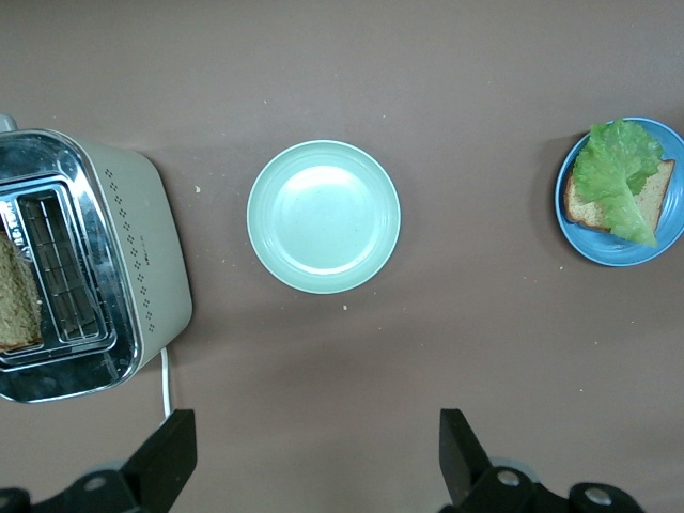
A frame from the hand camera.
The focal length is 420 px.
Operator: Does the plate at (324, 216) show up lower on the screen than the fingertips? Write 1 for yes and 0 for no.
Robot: 0.
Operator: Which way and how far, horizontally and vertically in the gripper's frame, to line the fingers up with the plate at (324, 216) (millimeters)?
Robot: It's 18 mm left and 87 mm up.
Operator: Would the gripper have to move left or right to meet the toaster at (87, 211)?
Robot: Looks like left.
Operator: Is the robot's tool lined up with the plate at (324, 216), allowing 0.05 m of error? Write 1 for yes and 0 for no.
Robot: 0
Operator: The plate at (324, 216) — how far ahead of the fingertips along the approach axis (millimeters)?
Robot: Something like 400 mm.
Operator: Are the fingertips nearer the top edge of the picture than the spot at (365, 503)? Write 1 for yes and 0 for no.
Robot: 1.
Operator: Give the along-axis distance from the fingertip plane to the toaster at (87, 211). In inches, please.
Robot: 8.4 in or so.
